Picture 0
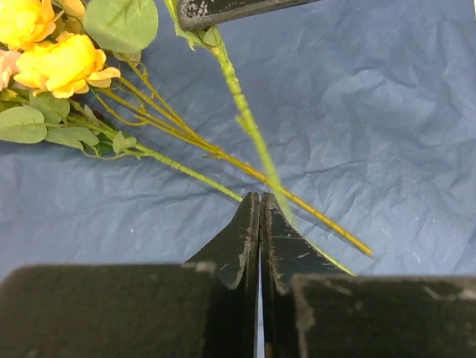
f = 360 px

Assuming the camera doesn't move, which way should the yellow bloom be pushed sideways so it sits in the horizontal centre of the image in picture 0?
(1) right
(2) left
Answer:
1
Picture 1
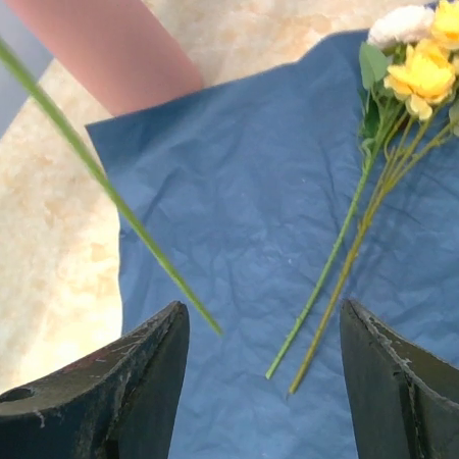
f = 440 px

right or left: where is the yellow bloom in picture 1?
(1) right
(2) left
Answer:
1
